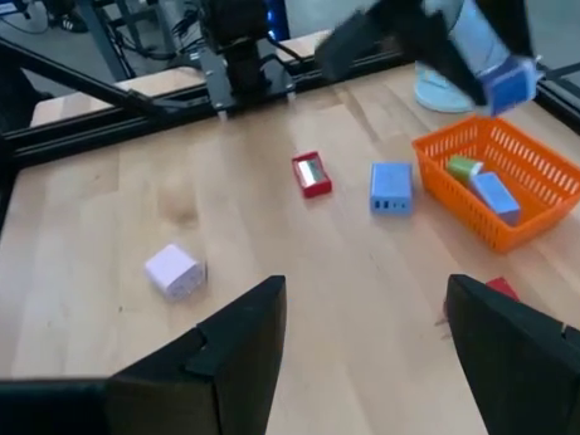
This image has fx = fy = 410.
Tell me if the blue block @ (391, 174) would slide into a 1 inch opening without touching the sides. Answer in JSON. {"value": false}
